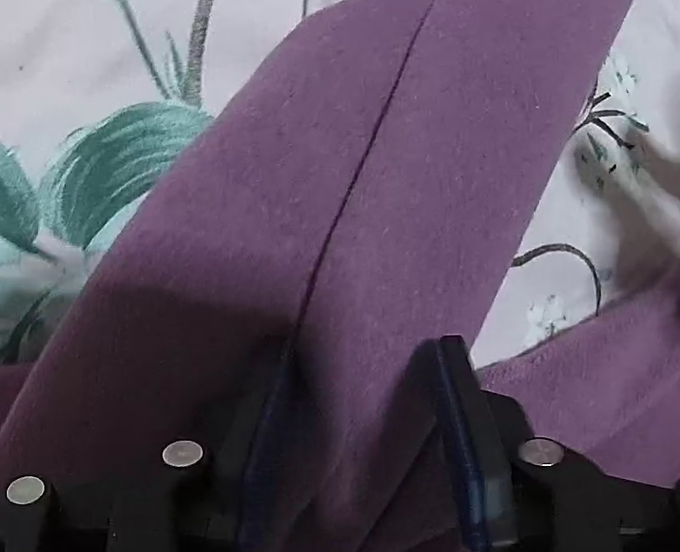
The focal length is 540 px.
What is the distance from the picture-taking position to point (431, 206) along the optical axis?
0.121 meters

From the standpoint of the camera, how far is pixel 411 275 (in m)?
0.118

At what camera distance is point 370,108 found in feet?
0.399

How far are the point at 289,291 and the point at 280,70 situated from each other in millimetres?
53

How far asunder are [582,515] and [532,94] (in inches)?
4.33

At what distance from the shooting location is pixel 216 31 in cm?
13.0

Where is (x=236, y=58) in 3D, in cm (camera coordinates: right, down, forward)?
(-2.8, -5.7, 13.2)

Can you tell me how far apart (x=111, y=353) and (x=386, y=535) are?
7.8 centimetres

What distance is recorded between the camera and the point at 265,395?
93 mm

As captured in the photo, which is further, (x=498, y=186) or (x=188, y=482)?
(x=498, y=186)

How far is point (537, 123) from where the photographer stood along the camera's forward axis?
133 millimetres

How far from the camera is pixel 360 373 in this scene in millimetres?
113

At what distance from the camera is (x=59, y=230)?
0.115m

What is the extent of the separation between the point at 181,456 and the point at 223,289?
0.041 meters

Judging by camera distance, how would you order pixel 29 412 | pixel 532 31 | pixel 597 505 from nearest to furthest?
pixel 597 505
pixel 29 412
pixel 532 31

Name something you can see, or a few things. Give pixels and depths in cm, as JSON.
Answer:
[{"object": "purple fleece garment", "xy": [399, 171], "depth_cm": 12.0}]

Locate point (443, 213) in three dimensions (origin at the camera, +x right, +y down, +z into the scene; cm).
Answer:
(2.4, -1.4, 12.2)

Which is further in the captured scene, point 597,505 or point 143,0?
point 143,0
